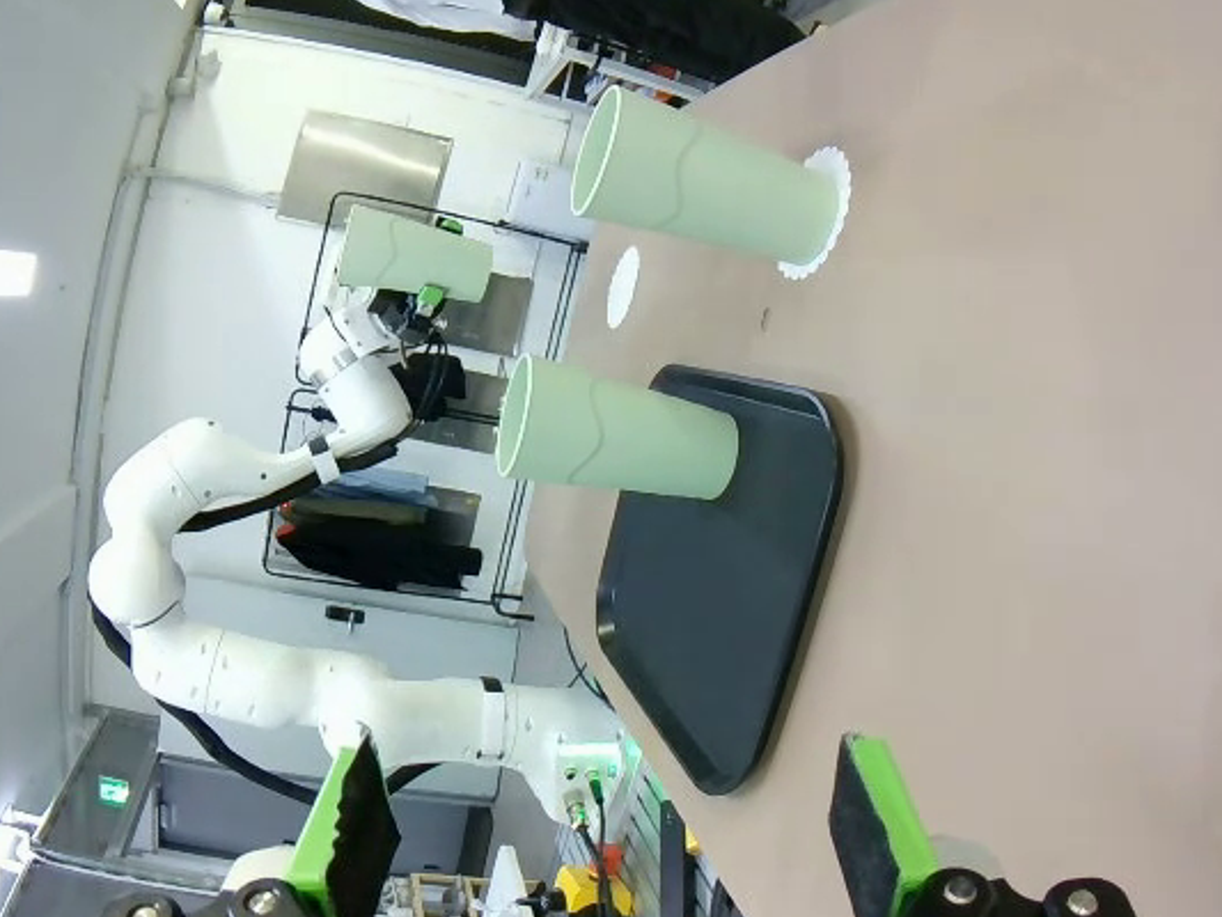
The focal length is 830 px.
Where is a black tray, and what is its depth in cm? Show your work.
Pixel: (739, 622)
Edges: (669, 746), (763, 382)
Size in pixels = √((763 - 669)² + (746 - 382)²) = 376 px
Actual size ≈ 26.5 cm
Depth = focal length · actual size / size in pixels = 830 · 26.5 / 376 = 58.5 cm
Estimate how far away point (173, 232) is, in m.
3.673
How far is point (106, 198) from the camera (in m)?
3.190
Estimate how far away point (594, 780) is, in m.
1.024
